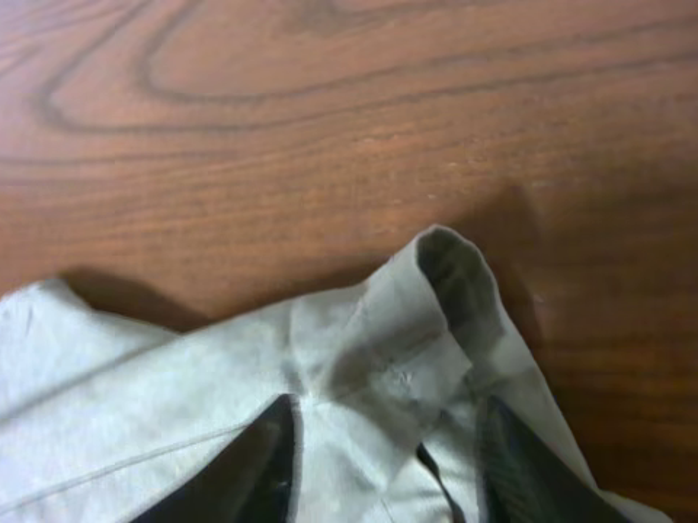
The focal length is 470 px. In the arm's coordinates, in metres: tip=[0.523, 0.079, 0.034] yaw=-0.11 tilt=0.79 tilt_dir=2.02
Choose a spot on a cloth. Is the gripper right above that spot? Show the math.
Cloth: pixel (89, 404)
Spot straight below the gripper: (445, 418)
Offset right in the picture ≈ -0.144 m
Offset up in the picture ≈ -0.003 m
Picture right, in the arm's axes = (cos(yaw), sin(yaw)) = (cos(-0.11), sin(-0.11)) = (0.994, -0.110)
Picture up, in the arm's axes = (-sin(yaw), cos(yaw)) = (0.110, 0.994)
Move = offset right · picture right + offset up · picture up = -0.144 · (0.994, -0.110) + (-0.003) · (0.110, 0.994) = (-0.143, 0.013) m
Target = tip + move = (0.523, 0.079) + (-0.143, 0.013) = (0.380, 0.092) m
Distance to move = √((-0.143)² + 0.013²) = 0.144 m
Lined up (within 0.02 m)? 0.144 ≥ 0.02, so no
